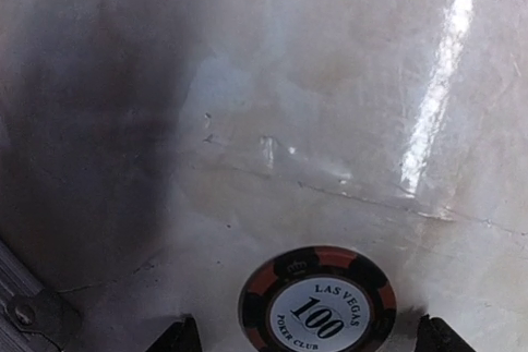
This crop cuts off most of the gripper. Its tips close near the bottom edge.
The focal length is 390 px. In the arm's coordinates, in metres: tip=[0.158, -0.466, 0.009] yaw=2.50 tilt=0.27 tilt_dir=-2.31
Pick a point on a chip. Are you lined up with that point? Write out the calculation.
Chip: at (316, 310)
Where the gripper would land: (306, 337)
Error right in the picture ≈ 0.003 m
Error up in the picture ≈ 0.009 m
Picture right, in the arm's axes = (cos(yaw), sin(yaw)) = (cos(2.50), sin(2.50)) = (-0.801, 0.598)
Picture up, in the arm's axes = (-sin(yaw), cos(yaw)) = (-0.598, -0.801)
Move = error right × picture right + error up × picture up = 0.003 × (-0.801, 0.598) + 0.009 × (-0.598, -0.801) = (-0.008, -0.005) m
Target = tip + move = (0.158, -0.466) + (-0.008, -0.005) = (0.150, -0.471) m
Distance to move = √((-0.008)² + (-0.005)²) = 0.009 m
Lined up (within 0.02 m)? 0.009 < 0.02, so yes
